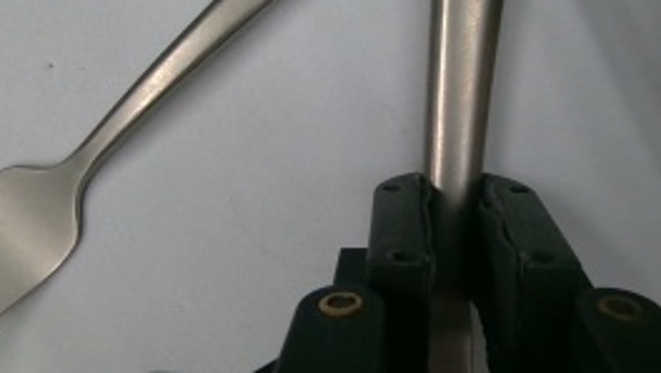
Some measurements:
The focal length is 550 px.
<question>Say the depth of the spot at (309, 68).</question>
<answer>4.3 in</answer>
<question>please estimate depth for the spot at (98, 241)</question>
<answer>4.7 in</answer>
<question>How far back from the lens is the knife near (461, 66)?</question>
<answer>3.4 in</answer>
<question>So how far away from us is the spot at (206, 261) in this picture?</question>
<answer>4.6 in</answer>
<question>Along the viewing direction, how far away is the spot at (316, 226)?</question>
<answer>4.5 in</answer>
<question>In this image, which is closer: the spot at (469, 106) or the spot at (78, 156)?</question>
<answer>the spot at (469, 106)</answer>
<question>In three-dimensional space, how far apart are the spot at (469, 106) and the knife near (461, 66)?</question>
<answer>0.3 in</answer>
